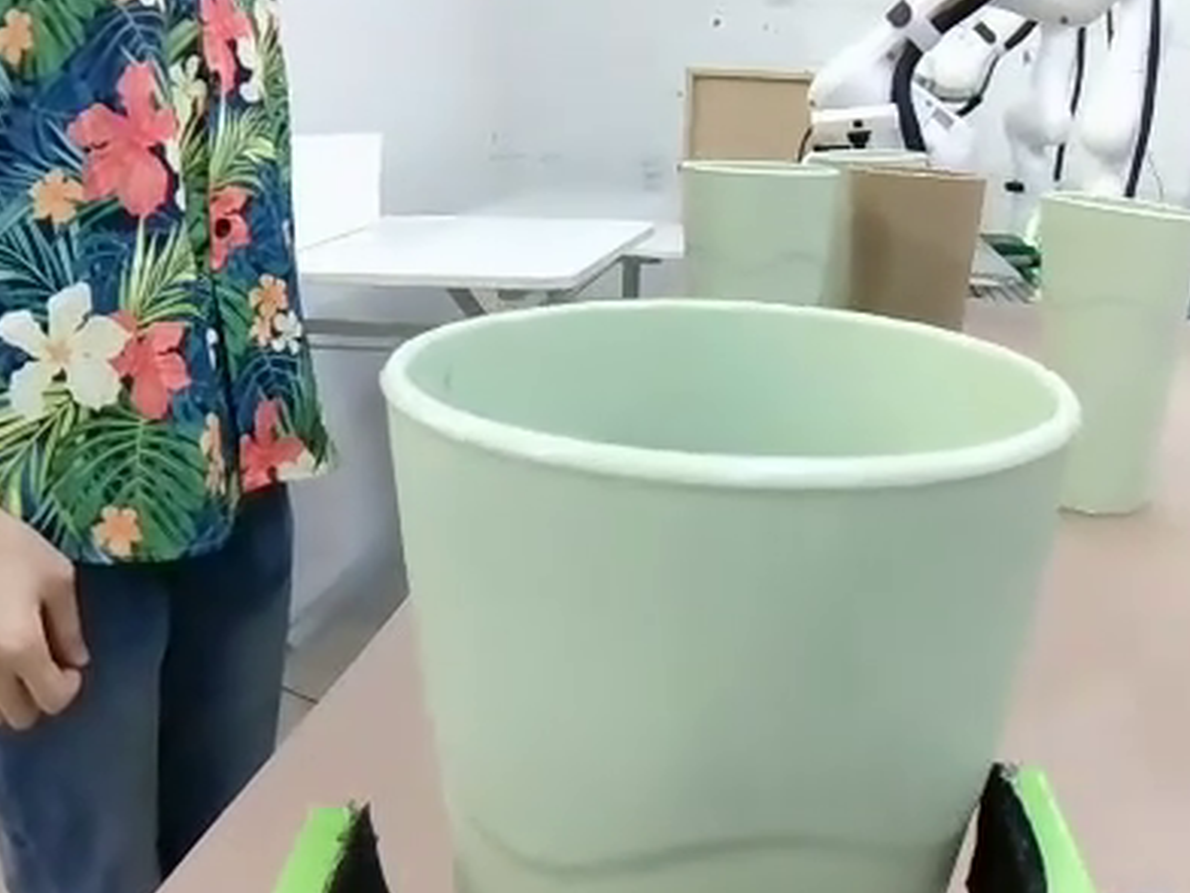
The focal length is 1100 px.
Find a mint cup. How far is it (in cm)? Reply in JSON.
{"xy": [720, 739], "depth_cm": 10.0}
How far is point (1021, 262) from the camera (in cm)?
239.1
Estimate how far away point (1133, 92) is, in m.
1.801
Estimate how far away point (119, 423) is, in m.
0.584
